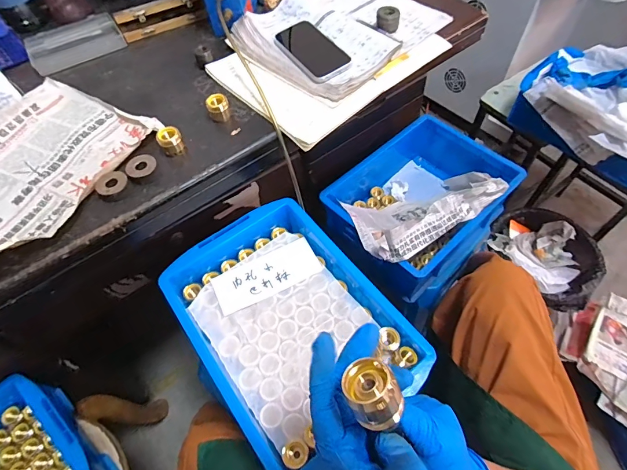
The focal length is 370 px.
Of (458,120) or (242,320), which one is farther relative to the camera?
(458,120)

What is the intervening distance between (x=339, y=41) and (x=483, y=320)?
50.1 centimetres

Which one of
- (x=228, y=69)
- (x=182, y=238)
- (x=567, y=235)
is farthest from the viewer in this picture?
(x=567, y=235)

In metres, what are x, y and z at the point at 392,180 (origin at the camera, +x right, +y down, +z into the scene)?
(0.184, -0.126, 0.836)

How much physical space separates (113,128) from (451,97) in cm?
132.3

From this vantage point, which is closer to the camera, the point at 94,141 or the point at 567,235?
the point at 94,141

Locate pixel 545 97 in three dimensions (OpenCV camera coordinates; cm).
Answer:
(53.1, -31.5, 81.3)

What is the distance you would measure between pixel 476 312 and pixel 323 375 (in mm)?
375

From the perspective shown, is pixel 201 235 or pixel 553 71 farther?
pixel 553 71

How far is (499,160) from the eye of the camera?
726mm

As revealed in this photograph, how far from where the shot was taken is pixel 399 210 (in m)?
0.788

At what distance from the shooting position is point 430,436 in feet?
0.800

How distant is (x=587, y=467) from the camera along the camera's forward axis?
1.382 feet

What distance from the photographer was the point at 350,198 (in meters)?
0.810

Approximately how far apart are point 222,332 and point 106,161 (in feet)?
0.960

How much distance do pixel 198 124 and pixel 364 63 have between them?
282 mm

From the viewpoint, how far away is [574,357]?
0.942m

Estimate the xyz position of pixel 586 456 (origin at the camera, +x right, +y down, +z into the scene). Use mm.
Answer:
(332, 269, 429)

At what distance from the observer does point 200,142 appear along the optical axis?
1.777 feet

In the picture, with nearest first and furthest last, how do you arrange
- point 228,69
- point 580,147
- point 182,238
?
point 228,69 < point 182,238 < point 580,147

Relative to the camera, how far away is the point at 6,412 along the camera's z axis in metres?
0.614

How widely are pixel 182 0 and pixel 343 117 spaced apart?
41.5 centimetres

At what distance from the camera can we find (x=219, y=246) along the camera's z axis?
594mm
